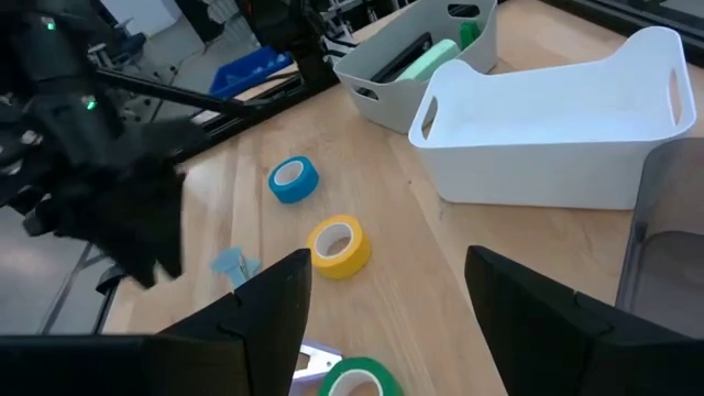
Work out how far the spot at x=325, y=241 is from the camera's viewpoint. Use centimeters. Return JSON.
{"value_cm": 37.1}

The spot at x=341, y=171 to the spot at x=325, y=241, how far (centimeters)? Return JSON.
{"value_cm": 12.1}

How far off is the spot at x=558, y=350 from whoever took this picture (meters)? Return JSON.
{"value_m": 0.065}

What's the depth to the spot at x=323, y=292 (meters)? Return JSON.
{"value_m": 0.346}

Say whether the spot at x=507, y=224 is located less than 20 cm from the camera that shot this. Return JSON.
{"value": false}

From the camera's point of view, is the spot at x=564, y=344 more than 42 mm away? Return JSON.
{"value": true}

